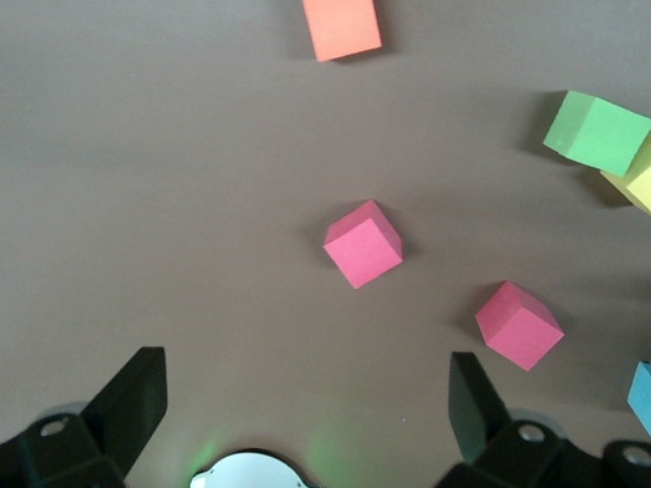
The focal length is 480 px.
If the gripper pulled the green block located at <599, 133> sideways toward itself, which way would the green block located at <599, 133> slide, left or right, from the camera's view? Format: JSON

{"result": "left"}

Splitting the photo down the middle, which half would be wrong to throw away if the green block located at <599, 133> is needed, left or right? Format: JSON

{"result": "right"}

